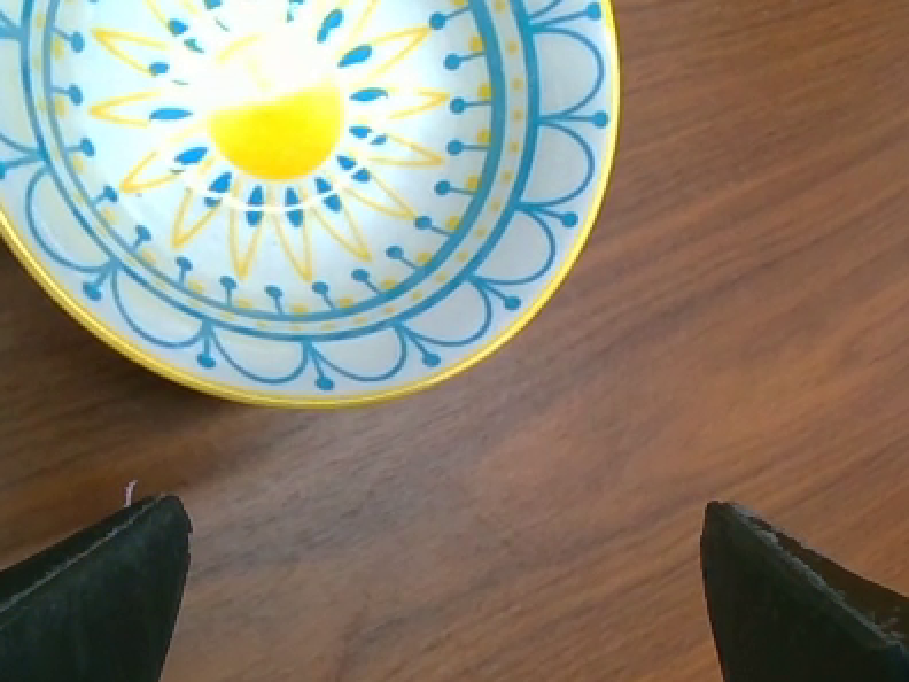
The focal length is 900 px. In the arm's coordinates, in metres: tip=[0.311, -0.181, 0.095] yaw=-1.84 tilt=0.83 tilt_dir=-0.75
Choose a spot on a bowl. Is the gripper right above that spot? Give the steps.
Bowl: at (281, 76)
Spot straight below the gripper: (300, 431)
Gap right in the picture ≈ -0.007 m
Gap up in the picture ≈ 0.081 m
Picture right, in the arm's axes = (cos(yaw), sin(yaw)) = (cos(-1.84), sin(-1.84)) = (-0.266, -0.964)
Picture up, in the arm's axes = (-sin(yaw), cos(yaw)) = (0.964, -0.266)
Move = gap right × picture right + gap up × picture up = -0.007 × (-0.266, -0.964) + 0.081 × (0.964, -0.266) = (0.080, -0.015) m
Target = tip + move = (0.311, -0.181) + (0.080, -0.015) = (0.391, -0.196) m
Length of the move = √(0.080² + (-0.015)²) = 0.081 m
Lined up (within 0.02 m)? 0.081 ≥ 0.02, so no
